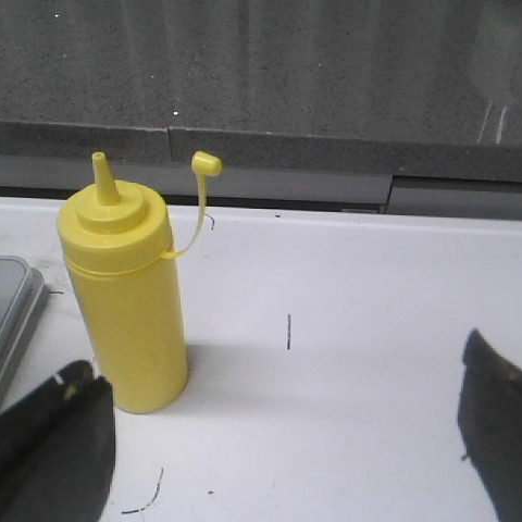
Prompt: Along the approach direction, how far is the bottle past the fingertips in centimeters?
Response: About 17.4 centimetres

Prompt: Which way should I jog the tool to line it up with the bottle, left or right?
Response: Left

